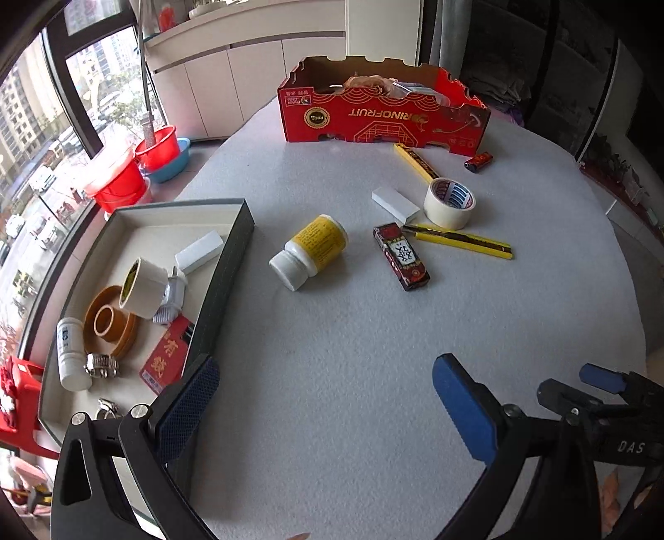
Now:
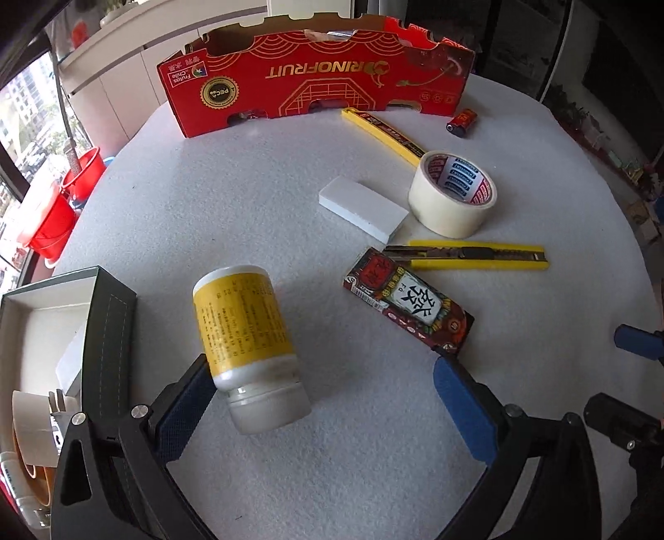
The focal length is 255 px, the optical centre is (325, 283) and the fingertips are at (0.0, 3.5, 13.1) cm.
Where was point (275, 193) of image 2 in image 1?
[347, 187]
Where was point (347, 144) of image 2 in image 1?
[394, 167]
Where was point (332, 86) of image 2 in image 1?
[390, 127]
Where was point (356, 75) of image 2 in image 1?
[406, 122]
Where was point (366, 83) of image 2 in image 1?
[412, 128]
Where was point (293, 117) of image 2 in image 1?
[362, 144]
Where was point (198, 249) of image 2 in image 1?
[298, 208]
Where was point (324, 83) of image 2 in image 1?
[385, 125]
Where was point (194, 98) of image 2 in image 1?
[299, 117]
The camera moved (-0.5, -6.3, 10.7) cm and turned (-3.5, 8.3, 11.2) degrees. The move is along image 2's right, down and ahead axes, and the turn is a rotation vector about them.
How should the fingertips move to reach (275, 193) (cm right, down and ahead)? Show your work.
Match in image 1: (347, 187)
Lens distortion: too large to triangulate
Estimated depth ≈ 15.6 cm
Right of the camera ≈ -3.3 cm
Down from the camera ≈ -5.8 cm
From the fingertips = (right, down, depth) - fingertips = (-3.3, -5.8, 15.6) - (0.0, 3.5, 13.1) = (-3.3, -9.3, 2.5) cm
Between the fingers? no
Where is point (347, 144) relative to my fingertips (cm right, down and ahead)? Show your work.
Match in image 1: (394, 167)
Lens distortion: too large to triangulate
Estimated depth ≈ 18.1 cm
Right of the camera ≈ 1.7 cm
Down from the camera ≈ -11.0 cm
From the fingertips = (right, down, depth) - fingertips = (1.7, -11.0, 18.1) - (0.0, 3.5, 13.1) = (1.7, -14.5, 5.0) cm
Between the fingers? no
